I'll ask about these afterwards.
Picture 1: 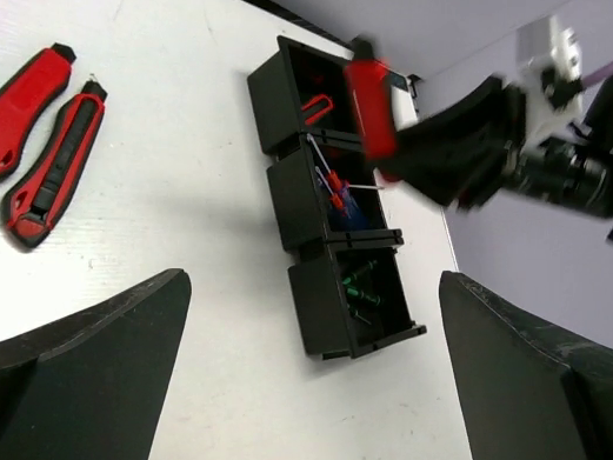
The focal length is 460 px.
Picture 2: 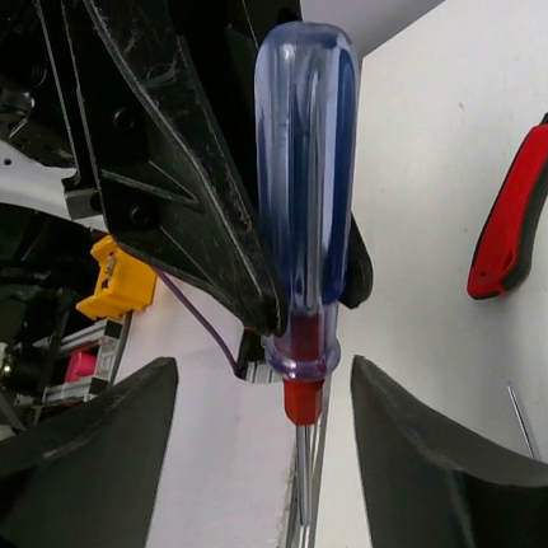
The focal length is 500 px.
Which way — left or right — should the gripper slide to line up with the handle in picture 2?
Right.

